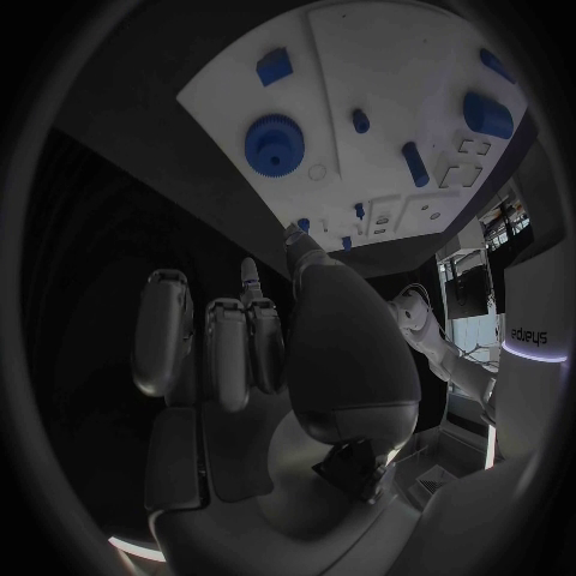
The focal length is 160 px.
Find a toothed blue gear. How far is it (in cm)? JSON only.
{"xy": [275, 143], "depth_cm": 12.3}
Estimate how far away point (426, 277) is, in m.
1.110
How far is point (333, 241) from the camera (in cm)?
35.3
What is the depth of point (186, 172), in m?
0.160
